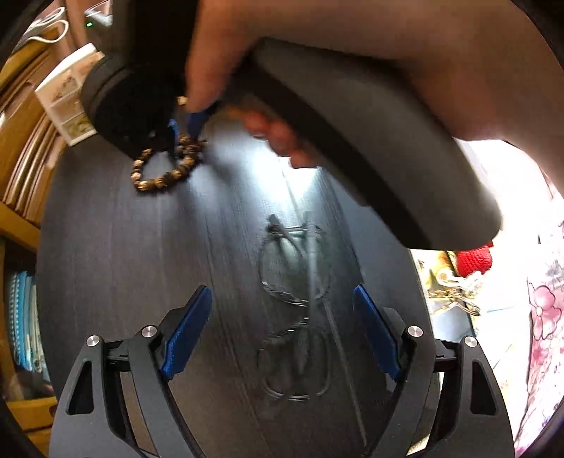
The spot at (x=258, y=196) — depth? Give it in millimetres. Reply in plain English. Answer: The spot at (x=258, y=196) has a depth from the camera of 175 mm.
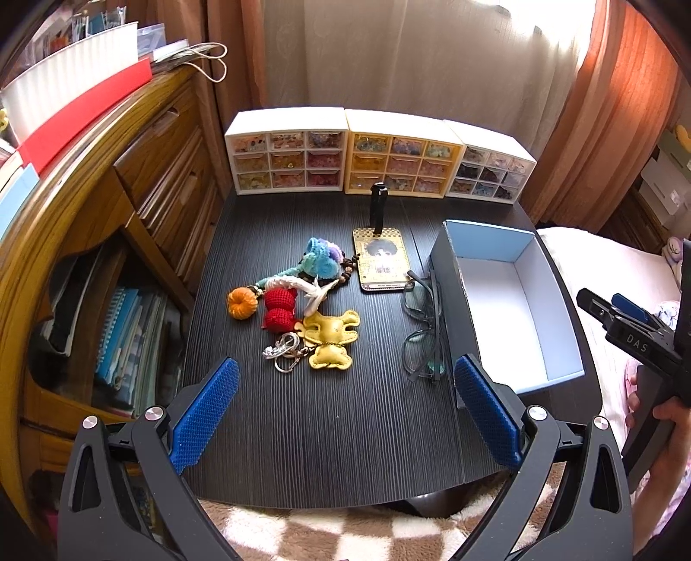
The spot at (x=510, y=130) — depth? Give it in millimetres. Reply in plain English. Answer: The spot at (x=510, y=130) has a depth from the camera of 836 mm.
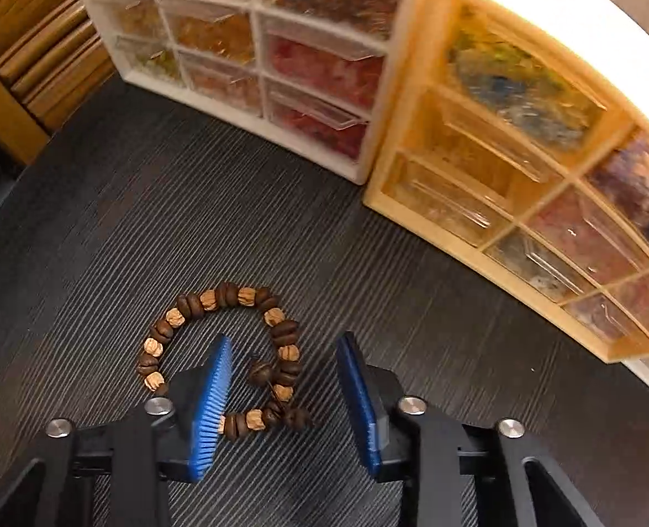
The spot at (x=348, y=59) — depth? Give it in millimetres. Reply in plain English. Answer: The spot at (x=348, y=59) has a depth from the camera of 105 mm.
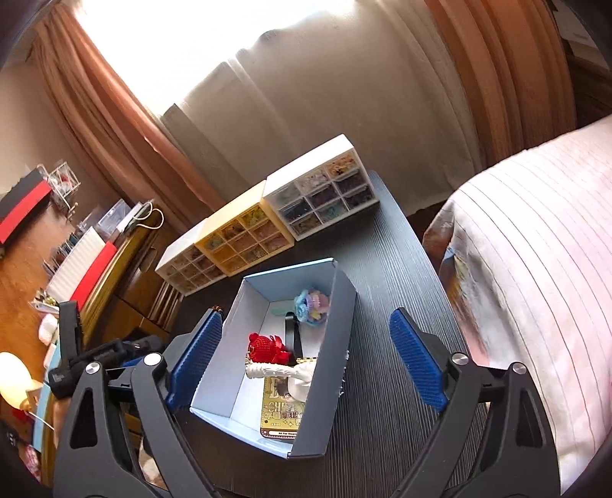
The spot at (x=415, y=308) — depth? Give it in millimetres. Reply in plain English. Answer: The spot at (x=415, y=308) has a depth from the camera of 246 mm.
